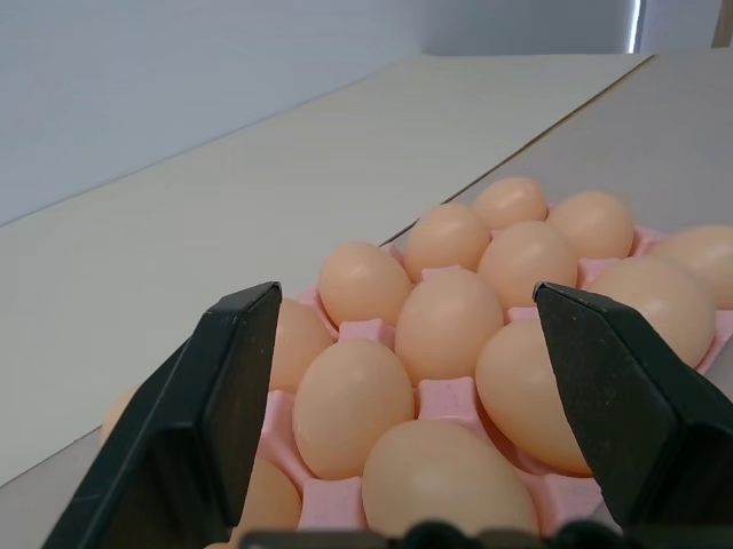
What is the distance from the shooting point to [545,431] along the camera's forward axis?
118mm

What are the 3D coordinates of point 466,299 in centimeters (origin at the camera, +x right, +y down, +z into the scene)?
(3.5, 0.8, 15.8)

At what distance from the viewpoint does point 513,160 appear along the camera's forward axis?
36.4 cm

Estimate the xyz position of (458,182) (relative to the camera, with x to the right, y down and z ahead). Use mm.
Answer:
(71, -73, 347)

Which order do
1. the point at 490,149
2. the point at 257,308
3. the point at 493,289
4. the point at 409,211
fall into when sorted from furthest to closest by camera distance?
the point at 490,149 → the point at 409,211 → the point at 493,289 → the point at 257,308

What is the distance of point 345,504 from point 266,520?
0.02 meters

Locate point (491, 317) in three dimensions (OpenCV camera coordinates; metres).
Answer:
(0.044, 0.014, 0.156)

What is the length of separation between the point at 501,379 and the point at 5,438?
22.5 cm

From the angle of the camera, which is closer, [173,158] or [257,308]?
[257,308]

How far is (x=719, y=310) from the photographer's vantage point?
6.22 inches

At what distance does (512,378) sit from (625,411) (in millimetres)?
56

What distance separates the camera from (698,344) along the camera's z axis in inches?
5.40

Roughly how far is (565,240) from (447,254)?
4.9 cm

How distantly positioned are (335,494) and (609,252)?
149mm

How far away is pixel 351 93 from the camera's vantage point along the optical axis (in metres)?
0.70

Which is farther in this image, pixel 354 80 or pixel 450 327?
pixel 354 80

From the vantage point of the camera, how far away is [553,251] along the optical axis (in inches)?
6.99

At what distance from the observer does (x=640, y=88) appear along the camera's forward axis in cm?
46.0

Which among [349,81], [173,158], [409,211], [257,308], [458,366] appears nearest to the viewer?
[257,308]

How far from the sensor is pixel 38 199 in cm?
47.8

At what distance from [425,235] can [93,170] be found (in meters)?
0.46

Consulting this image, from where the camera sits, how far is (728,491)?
0.192ft
